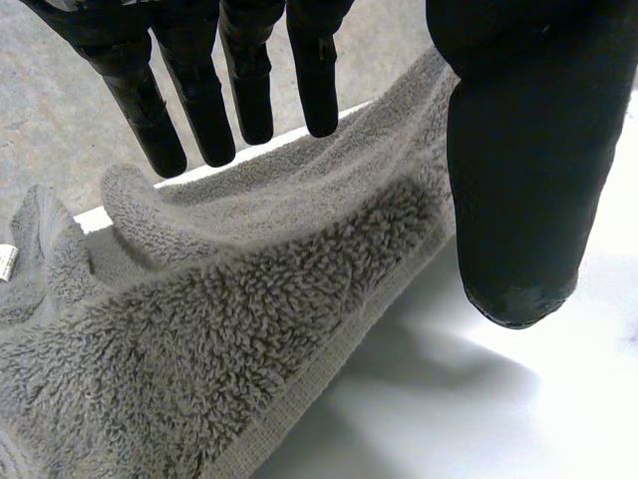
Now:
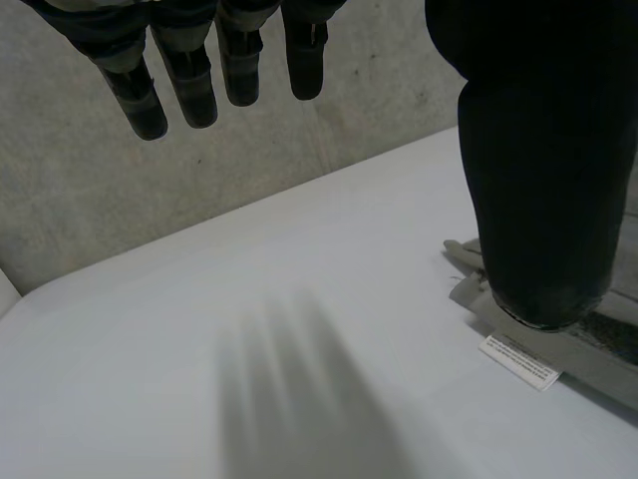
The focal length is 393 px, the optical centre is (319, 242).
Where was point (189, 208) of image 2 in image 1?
out of view
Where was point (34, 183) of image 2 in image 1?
out of view
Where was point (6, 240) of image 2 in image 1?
out of view
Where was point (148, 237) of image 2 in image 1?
out of view
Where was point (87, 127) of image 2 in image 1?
out of view
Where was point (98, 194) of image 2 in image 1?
out of view
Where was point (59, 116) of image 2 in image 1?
out of view
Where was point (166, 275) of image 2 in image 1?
out of view
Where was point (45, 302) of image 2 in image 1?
out of view
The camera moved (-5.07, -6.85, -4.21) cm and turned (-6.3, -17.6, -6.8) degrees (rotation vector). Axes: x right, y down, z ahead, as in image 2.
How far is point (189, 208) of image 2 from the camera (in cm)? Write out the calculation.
In image 1: out of view, so can't triangulate
Depth ≈ 68.4 cm
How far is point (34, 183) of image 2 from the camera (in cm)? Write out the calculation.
In image 1: out of view, so can't triangulate
Depth ≈ 60.9 cm
